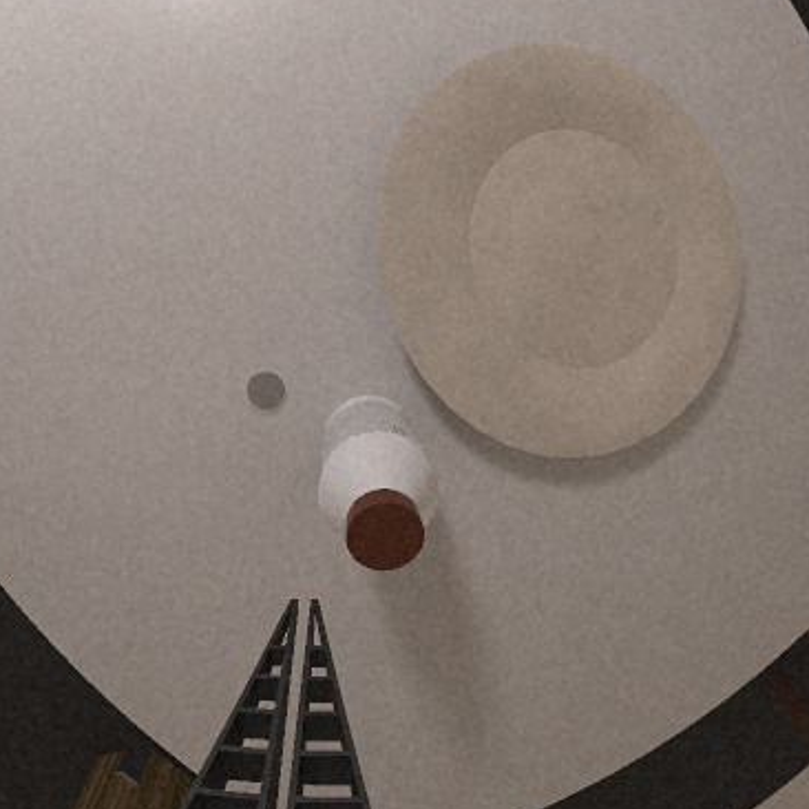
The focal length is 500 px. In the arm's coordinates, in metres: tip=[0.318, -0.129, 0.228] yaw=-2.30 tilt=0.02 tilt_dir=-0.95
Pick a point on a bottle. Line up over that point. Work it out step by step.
Bottle: pixel (376, 482)
Going straight down, the gripper lands at: (321, 453)
Error right in the picture ≈ 0.026 m
Error up in the picture ≈ 0.025 m, ignoring height (the point only appears below the landing spot because of the viewpoint)
Picture right, in the arm's axes = (cos(yaw), sin(yaw)) = (cos(-2.30), sin(-2.30)) = (-0.666, -0.746)
Picture up, in the arm's axes = (-sin(yaw), cos(yaw)) = (0.746, -0.666)
Move = error right × picture right + error up × picture up = 0.026 × (-0.666, -0.746) + 0.025 × (0.746, -0.666) = (0.001, -0.036) m
Target = tip + move = (0.318, -0.129) + (0.001, -0.036) = (0.319, -0.165) m
Distance to move = √(0.001² + (-0.036)²) = 0.036 m
Lined up before the move (within 0.02 m)? 0.036 ≥ 0.02, so no
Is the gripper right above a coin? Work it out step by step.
Coin: pixel (266, 390)
Going straight down, the gripper lands at: (321, 453)
Error right in the picture ≈ -0.032 m
Error up in the picture ≈ 0.041 m
Picture right, in the arm's axes = (cos(yaw), sin(yaw)) = (cos(-2.30), sin(-2.30)) = (-0.666, -0.746)
Picture up, in the arm's axes = (-sin(yaw), cos(yaw)) = (0.746, -0.666)
Move = error right × picture right + error up × picture up = -0.032 × (-0.666, -0.746) + 0.041 × (0.746, -0.666) = (0.052, -0.003) m
Target = tip + move = (0.318, -0.129) + (0.052, -0.003) = (0.370, -0.132) m
Distance to move = √(0.052² + (-0.003)²) = 0.052 m
Lined up (within 0.02 m)? 0.052 ≥ 0.02, so no
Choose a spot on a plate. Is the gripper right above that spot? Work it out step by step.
Plate: pixel (558, 250)
Going straight down, the gripper lands at: (321, 453)
Error right in the picture ≈ 0.144 m
Error up in the picture ≈ 0.125 m
Picture right, in the arm's axes = (cos(yaw), sin(yaw)) = (cos(-2.30), sin(-2.30)) = (-0.666, -0.746)
Picture up, in the arm's axes = (-sin(yaw), cos(yaw)) = (0.746, -0.666)
Move = error right × picture right + error up × picture up = 0.144 × (-0.666, -0.746) + 0.125 × (0.746, -0.666) = (-0.003, -0.191) m
Target = tip + move = (0.318, -0.129) + (-0.003, -0.191) = (0.315, -0.320) m
Distance to move = √((-0.003)² + (-0.191)²) = 0.191 m
Lined up (within 0.02 m)? 0.191 ≥ 0.02, so no
